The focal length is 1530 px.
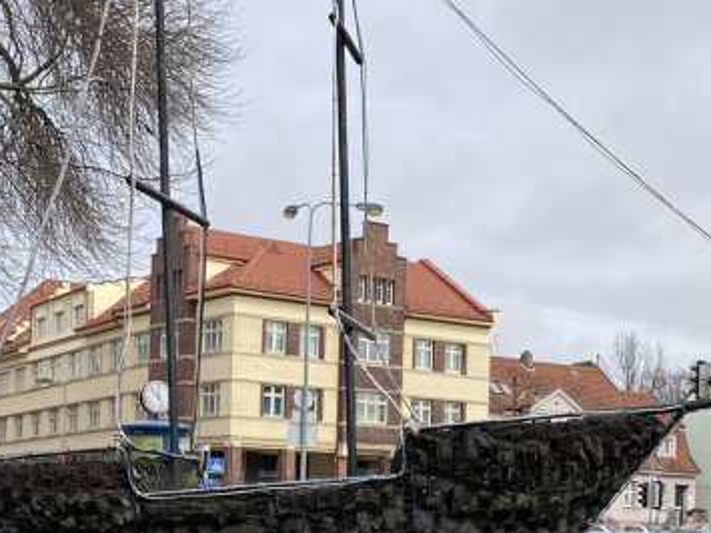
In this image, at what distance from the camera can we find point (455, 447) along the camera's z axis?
382 inches

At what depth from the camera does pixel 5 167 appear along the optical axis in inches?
939

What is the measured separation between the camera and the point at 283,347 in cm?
7204

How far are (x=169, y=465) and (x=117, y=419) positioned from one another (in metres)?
0.54

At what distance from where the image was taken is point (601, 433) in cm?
940

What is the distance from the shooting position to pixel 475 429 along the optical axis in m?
9.57

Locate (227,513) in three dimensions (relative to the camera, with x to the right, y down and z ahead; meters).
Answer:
(-0.84, 1.64, 10.07)

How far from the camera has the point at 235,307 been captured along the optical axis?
70862 mm

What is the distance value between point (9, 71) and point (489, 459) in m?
15.6

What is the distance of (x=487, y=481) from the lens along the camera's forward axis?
9710mm

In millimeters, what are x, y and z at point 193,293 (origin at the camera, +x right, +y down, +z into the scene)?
(-6951, 1193, 66146)

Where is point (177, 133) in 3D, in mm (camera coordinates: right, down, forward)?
(-2746, -2049, 23939)

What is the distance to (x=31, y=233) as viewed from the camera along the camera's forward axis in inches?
915

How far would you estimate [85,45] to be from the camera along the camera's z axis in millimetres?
22089
